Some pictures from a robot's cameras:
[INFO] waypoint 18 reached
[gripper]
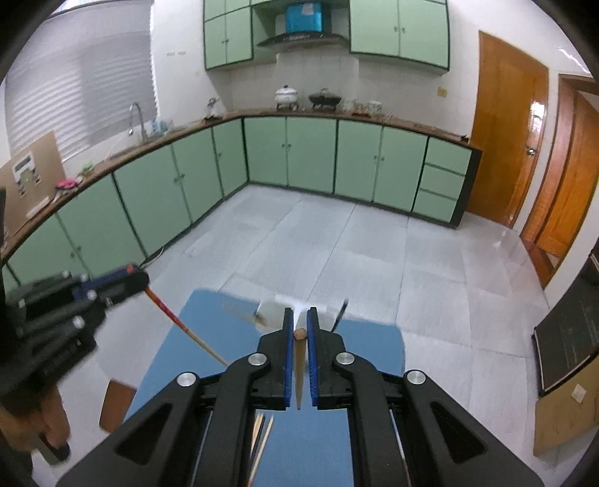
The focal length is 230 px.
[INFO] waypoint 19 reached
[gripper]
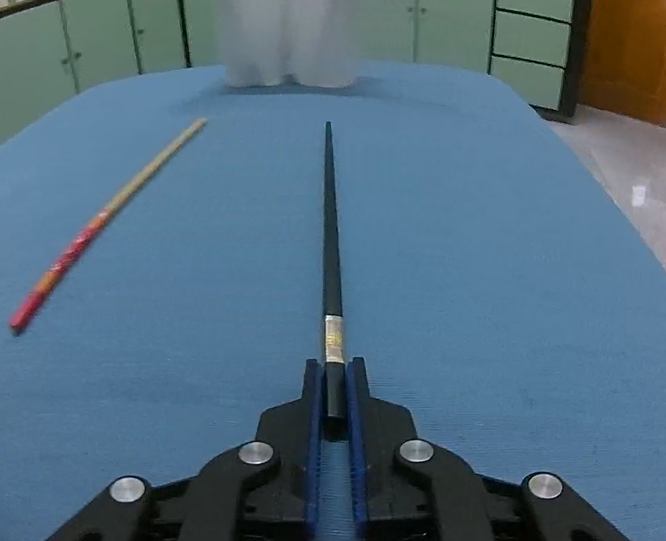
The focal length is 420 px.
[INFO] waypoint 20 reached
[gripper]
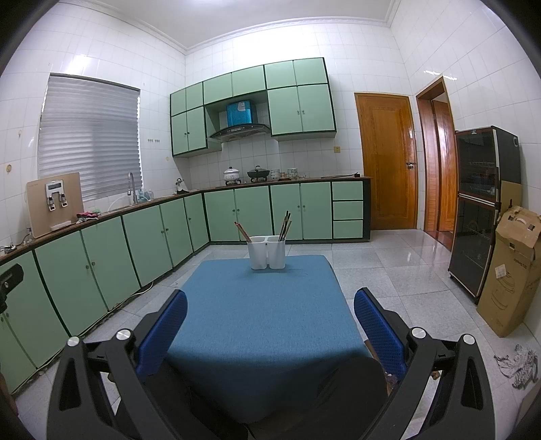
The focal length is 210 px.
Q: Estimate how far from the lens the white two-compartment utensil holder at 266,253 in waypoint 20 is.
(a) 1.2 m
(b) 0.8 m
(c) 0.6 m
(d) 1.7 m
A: (b)
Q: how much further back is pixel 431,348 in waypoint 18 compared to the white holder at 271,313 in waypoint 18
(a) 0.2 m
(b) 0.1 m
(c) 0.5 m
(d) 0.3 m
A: (c)
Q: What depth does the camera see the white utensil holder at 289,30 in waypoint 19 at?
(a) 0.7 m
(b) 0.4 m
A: (b)
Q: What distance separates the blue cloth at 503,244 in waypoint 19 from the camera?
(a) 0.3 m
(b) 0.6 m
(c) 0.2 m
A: (c)
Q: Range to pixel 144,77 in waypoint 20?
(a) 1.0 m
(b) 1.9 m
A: (b)
